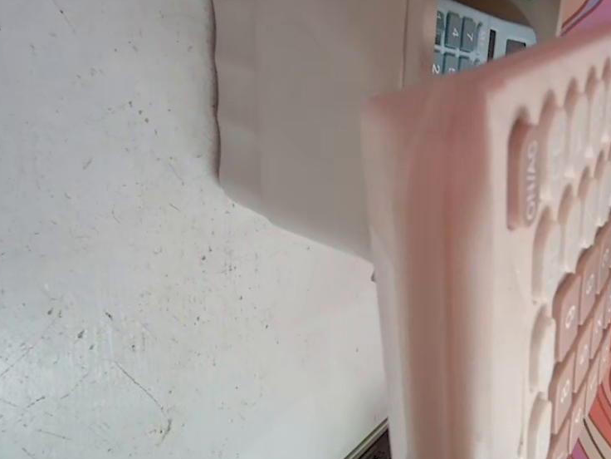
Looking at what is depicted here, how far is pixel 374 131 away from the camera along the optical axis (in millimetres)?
70

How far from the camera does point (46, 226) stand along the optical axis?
0.985 ft

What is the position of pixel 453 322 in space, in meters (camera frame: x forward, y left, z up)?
(0.064, -0.017, -0.010)

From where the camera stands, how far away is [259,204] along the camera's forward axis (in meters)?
0.339

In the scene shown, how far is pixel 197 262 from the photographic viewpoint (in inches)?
14.55

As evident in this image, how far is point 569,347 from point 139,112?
251mm

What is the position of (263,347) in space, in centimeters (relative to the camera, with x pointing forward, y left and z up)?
(43.3, 2.4, -8.0)

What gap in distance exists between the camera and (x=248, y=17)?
1.008 feet

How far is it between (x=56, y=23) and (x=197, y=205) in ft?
0.360

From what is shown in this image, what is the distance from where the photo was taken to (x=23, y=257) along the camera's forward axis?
0.974 feet

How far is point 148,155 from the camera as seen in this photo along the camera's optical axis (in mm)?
330

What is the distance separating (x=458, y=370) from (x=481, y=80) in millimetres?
34

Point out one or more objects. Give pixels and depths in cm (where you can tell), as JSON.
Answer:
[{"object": "calculator", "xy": [473, 278]}, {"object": "cream box", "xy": [300, 17], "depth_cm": 27.8}]

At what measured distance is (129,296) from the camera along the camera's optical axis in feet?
1.119

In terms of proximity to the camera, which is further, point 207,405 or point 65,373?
point 207,405

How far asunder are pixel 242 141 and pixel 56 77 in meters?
0.084
